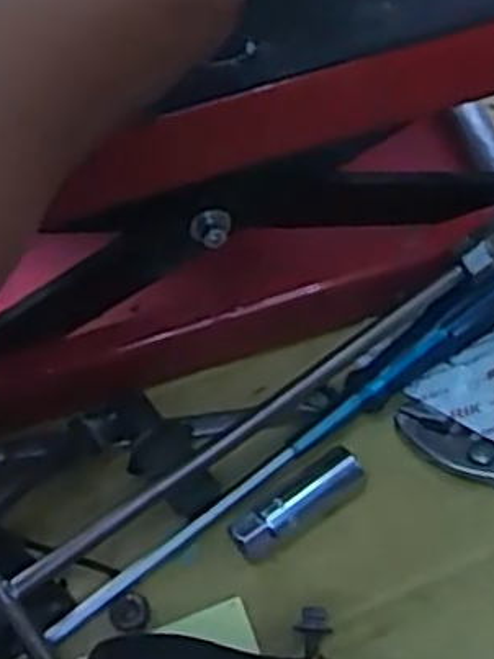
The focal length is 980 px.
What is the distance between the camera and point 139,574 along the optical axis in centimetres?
42.7

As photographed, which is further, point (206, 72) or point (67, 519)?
point (67, 519)

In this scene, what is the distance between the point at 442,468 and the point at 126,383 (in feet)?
0.504

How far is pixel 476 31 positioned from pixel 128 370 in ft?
0.718

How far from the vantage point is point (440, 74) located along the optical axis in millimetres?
371

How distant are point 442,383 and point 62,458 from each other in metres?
0.176

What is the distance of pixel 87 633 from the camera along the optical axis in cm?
41.4

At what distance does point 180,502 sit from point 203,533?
1.8 cm

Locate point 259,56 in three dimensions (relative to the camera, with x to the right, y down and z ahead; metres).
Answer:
(0.005, -0.098, 0.365)

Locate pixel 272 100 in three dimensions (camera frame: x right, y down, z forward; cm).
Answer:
(1.0, -8.3, 36.8)

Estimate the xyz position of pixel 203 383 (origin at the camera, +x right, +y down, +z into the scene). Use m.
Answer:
(-0.021, 0.027, 0.479)

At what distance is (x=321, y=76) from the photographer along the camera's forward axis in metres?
0.364

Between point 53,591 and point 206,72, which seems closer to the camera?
point 206,72

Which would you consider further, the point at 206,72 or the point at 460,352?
the point at 460,352

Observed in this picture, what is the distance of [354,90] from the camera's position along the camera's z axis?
1.215 ft

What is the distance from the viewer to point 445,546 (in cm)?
41.6

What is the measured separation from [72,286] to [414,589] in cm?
20.8

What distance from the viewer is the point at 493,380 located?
1.418ft

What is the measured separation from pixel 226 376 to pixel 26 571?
0.433 ft

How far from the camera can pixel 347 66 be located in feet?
1.194

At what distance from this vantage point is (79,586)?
16.83 inches
